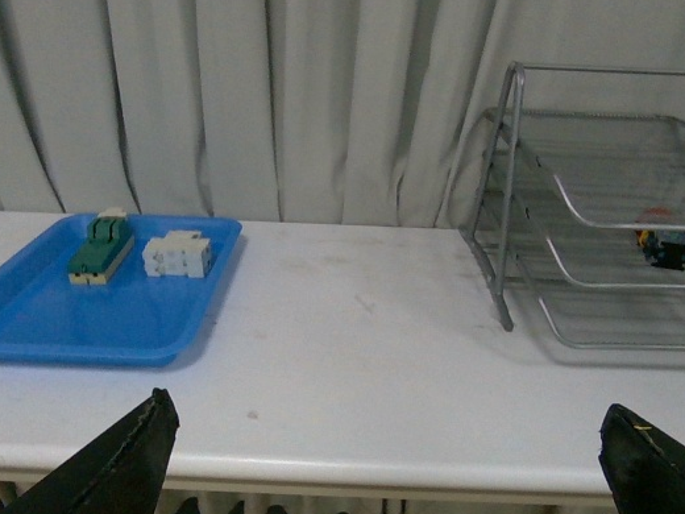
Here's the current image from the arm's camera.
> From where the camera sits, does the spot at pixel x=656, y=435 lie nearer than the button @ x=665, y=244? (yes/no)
yes
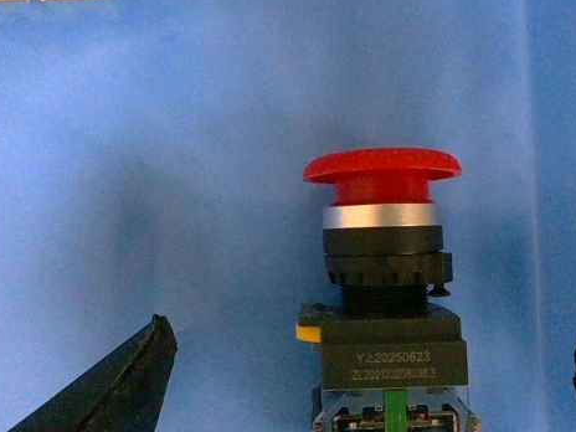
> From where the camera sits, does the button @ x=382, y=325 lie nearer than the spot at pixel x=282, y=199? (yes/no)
yes
